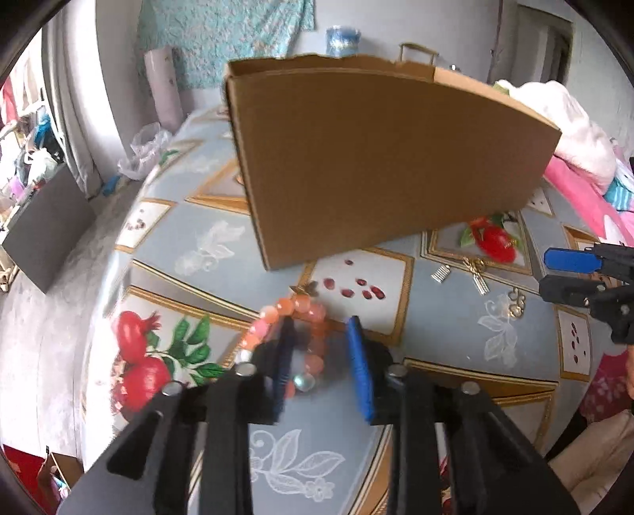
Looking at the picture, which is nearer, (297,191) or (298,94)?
(298,94)

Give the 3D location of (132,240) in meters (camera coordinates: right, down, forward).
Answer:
(-0.165, -0.024, 0.171)

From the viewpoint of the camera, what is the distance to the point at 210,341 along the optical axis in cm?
12.3

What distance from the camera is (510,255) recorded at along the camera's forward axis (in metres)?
0.16

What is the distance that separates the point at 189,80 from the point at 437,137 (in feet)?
6.57

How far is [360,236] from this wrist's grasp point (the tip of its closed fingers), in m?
0.06

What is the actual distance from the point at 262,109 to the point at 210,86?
196.6 centimetres

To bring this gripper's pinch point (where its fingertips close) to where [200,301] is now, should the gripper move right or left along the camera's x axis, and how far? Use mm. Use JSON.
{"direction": "left", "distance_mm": 72}

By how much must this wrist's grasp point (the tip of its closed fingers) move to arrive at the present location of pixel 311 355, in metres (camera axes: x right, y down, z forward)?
(-0.003, 0.009, -0.016)

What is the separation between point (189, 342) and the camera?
0.399 ft

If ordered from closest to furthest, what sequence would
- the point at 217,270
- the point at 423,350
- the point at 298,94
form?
the point at 298,94, the point at 423,350, the point at 217,270

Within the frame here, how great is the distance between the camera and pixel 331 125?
86 mm

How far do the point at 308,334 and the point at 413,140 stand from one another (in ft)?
0.37

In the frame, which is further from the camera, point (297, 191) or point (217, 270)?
point (217, 270)

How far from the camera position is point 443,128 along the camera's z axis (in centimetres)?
9.7

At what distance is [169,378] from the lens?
0.11 m

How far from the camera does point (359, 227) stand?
14.4 cm

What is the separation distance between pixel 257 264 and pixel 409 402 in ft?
0.40

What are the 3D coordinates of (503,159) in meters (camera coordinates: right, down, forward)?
(0.138, -0.080, 0.128)

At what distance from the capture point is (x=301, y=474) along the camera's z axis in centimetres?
8.3

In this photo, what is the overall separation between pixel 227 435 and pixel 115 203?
1511mm

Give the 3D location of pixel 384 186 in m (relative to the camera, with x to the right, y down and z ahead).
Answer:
(0.036, -0.043, 0.122)

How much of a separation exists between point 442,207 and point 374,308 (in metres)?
0.09

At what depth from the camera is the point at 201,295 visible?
0.14 m

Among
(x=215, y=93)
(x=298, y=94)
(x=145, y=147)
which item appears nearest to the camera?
(x=298, y=94)

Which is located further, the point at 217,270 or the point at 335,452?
the point at 217,270

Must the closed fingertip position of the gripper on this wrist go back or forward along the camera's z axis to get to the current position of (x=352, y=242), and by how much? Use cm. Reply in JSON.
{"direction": "forward", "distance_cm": 2.4}
